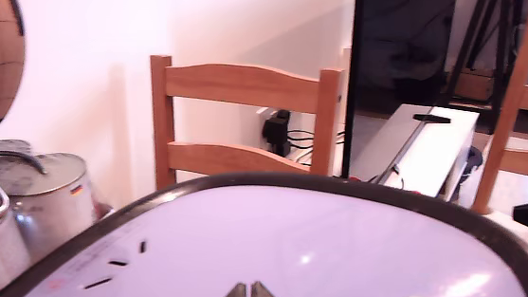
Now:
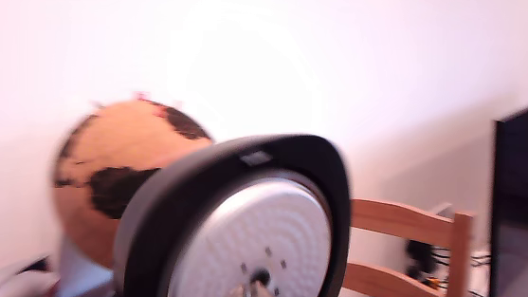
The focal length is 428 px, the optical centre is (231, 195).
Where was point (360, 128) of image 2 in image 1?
out of view
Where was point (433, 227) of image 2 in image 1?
[300, 90]
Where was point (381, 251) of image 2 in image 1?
[238, 135]
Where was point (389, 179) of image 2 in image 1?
[241, 54]
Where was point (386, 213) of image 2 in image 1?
[246, 78]
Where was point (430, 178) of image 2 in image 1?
[282, 55]
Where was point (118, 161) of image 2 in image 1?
out of view
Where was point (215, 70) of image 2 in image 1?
out of view
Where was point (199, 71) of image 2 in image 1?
out of view
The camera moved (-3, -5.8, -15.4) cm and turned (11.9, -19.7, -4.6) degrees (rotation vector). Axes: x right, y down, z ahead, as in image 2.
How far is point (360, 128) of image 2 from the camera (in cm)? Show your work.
Same point in image 1: out of view, so can't triangulate
Depth ~ 95.7 cm
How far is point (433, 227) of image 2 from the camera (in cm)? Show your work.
Same point in image 1: (300, 90)
Lens distortion: small
Without the rotation = (300, 90) rotated by (-11.9, 19.7, 4.6) degrees = (468, 187)
Disparity in y = 187 - 227 = -40 px
Pixels from centre = 187 - 195 = -8 px
Depth = (focal length * move down - pixels from centre * move ahead) / disparity = (428 * (-5.8) - (-8) * (-15.4)) / (-40) = (-2482.4 - 123.2) / (-40) = -2605.6 / (-40) = 65.1 cm
